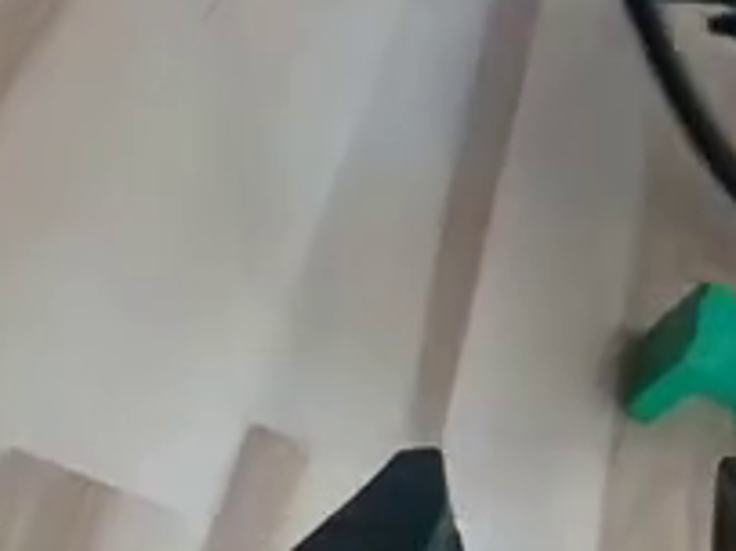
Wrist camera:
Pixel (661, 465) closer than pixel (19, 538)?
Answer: No.
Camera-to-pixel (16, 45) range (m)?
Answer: Roughly 0.285m.
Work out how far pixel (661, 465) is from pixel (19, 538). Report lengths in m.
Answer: Roughly 0.156m.
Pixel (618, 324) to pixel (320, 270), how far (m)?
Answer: Roughly 0.086m.
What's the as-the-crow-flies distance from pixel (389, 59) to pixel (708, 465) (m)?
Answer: Roughly 0.143m.
